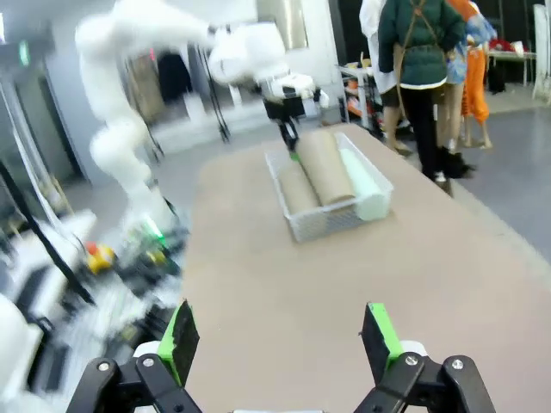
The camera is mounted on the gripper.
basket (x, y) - (332,226)
